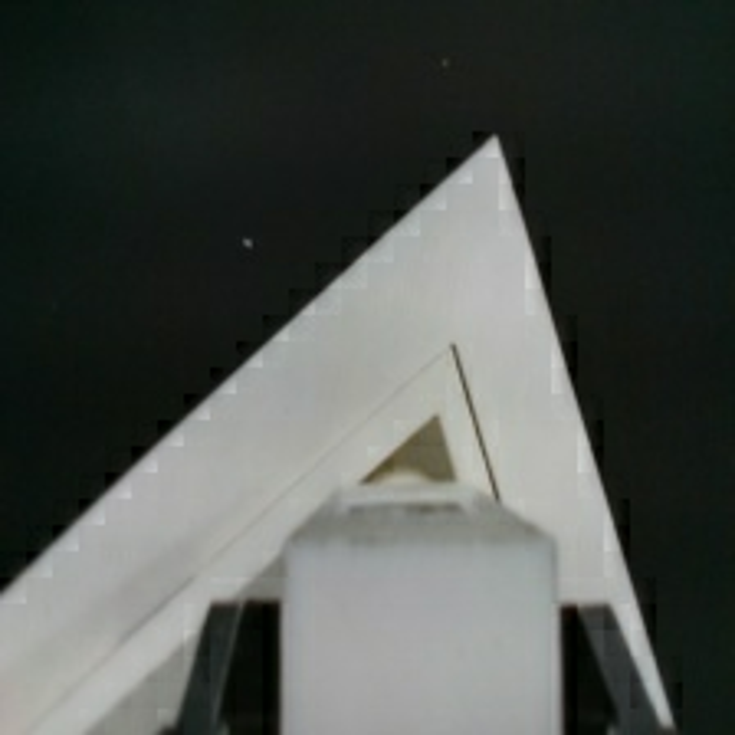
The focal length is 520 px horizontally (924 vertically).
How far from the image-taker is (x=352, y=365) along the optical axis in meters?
0.12

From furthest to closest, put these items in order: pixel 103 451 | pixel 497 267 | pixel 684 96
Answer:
pixel 103 451 → pixel 684 96 → pixel 497 267

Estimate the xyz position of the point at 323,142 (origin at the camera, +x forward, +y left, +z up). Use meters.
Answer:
(0.151, 0.014, 0.036)

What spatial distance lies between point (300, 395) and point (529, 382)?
0.174 feet

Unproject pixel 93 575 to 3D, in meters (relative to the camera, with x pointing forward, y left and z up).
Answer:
(0.131, 0.070, -0.030)

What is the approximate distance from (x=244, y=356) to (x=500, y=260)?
7.8 cm

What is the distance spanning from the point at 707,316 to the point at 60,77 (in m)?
0.19

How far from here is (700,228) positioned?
13.9 centimetres

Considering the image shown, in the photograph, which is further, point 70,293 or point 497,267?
point 70,293

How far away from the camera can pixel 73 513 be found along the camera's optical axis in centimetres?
16.1

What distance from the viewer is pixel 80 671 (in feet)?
0.43

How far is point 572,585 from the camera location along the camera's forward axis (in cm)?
11.8

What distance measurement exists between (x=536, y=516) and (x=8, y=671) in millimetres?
136

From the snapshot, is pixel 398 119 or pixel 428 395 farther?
pixel 398 119

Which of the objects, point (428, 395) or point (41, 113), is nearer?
point (428, 395)

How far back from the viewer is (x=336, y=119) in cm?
15.1

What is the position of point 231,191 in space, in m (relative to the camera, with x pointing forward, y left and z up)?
(0.155, 0.042, 0.028)

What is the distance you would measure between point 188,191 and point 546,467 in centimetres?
11.1

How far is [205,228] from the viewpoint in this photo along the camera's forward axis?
0.511 feet

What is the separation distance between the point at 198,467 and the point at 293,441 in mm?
24

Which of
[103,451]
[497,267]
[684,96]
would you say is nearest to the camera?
[497,267]

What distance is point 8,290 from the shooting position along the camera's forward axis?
0.534 ft

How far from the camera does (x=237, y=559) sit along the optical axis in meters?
0.13
